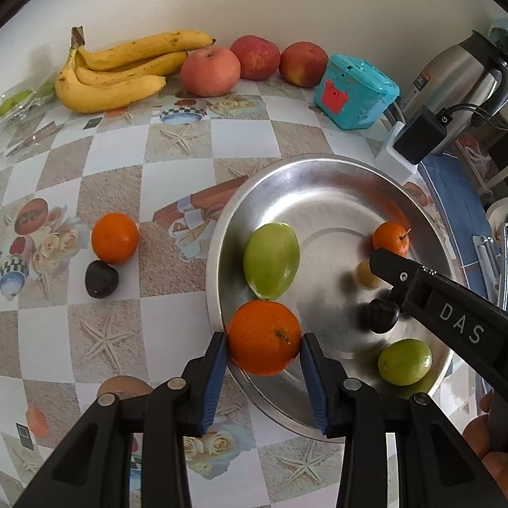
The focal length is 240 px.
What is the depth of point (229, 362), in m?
0.128
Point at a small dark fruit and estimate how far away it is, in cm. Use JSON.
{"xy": [101, 277], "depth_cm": 13.8}
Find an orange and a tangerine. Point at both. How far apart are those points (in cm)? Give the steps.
Orange: pixel (264, 332), depth: about 11.0 cm
Tangerine: pixel (390, 235), depth: about 18.5 cm
Difference across the image: about 12.7 cm
Depth difference = 18.5 - 11.0 = 7.5 cm
Distance = sqrt(difference across the image^2 + depth difference^2) = sqrt(12.7^2 + 7.5^2) = 14.7 cm
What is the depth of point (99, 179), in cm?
17.3
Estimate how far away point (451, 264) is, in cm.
19.0
